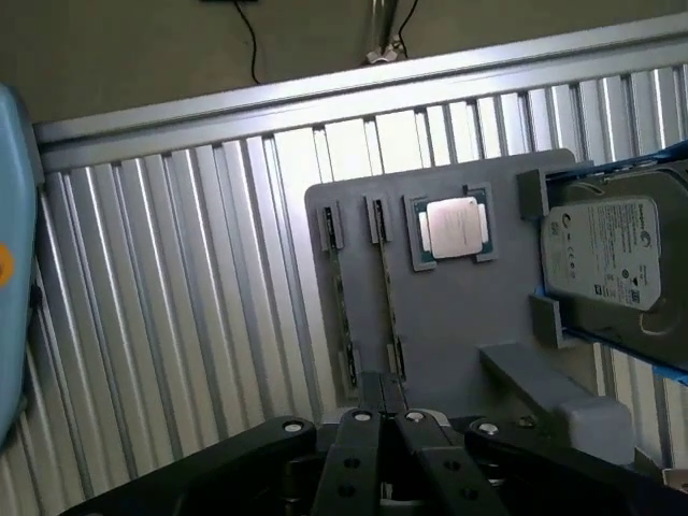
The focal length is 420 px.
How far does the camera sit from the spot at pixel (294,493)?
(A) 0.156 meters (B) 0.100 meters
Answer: (B) 0.100 meters
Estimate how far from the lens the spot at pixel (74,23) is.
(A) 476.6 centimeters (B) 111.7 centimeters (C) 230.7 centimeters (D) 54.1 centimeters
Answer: (B) 111.7 centimeters
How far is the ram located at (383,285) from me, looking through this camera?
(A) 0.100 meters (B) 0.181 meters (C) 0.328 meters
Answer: (C) 0.328 meters
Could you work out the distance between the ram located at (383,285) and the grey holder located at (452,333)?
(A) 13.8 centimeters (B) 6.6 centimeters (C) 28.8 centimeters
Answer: (B) 6.6 centimeters
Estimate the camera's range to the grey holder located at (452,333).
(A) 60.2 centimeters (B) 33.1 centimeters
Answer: (B) 33.1 centimeters
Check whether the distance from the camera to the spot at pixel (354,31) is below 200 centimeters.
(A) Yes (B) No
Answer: (A) Yes
